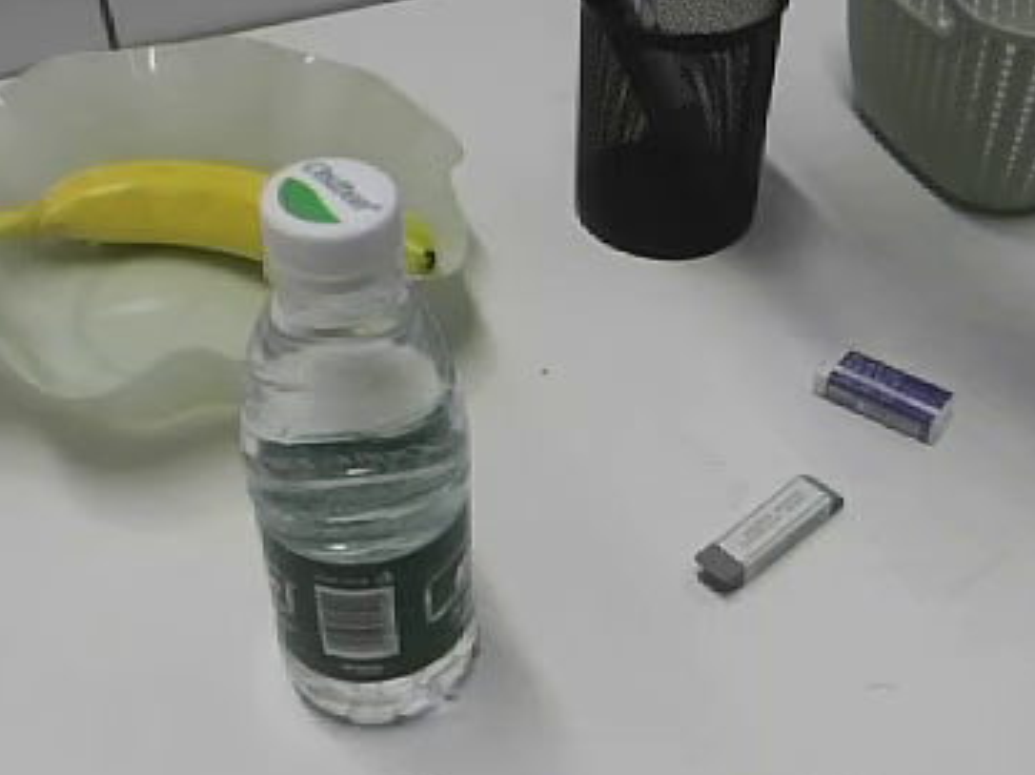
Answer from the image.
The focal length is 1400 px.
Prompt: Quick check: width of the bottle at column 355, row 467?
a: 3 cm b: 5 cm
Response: b

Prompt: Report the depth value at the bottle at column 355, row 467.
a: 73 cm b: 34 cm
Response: b

